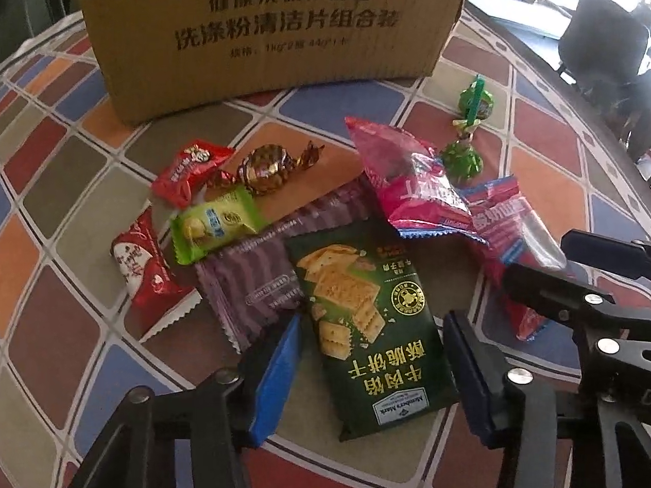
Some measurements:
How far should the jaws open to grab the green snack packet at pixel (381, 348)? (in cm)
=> Approx. 4.4 cm.
